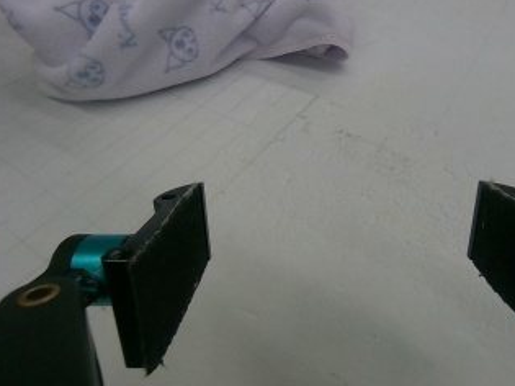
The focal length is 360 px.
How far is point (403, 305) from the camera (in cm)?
13.8
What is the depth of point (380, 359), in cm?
12.6
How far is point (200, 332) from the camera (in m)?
0.133
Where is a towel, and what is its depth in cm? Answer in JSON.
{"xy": [123, 44], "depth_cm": 20.5}
